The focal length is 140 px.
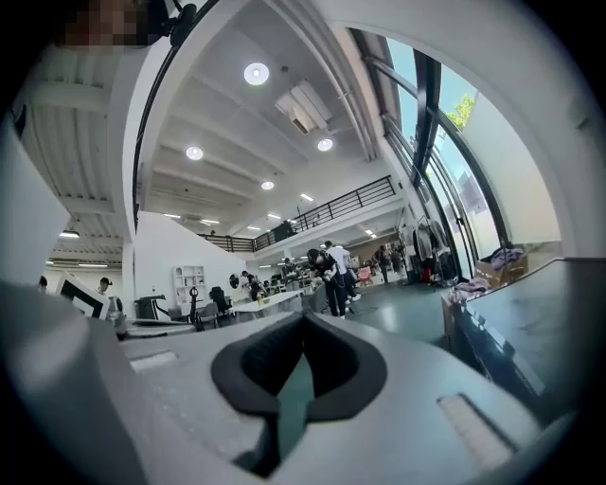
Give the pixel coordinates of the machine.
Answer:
(525, 320)

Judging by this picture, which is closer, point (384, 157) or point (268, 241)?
point (384, 157)

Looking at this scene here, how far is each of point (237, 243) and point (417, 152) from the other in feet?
26.182

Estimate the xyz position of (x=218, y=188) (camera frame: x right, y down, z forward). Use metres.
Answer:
(-4.257, -2.798, 6.172)

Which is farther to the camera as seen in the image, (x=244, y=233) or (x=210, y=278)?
(x=244, y=233)

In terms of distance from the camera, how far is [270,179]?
22.573 feet

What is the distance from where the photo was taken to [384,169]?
481.6cm

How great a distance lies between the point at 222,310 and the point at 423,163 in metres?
6.718

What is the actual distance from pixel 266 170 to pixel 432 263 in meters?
7.124

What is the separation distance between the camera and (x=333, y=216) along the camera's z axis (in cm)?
603.0

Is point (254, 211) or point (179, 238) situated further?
point (254, 211)

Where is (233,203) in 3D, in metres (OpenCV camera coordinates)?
(-4.157, -2.480, 7.695)

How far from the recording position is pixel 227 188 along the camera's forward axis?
20.835 ft

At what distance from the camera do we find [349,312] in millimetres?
2785

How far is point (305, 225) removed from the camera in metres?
6.827

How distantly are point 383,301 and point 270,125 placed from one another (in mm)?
6208

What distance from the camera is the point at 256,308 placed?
5.606ft

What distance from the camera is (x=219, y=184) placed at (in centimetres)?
597.1
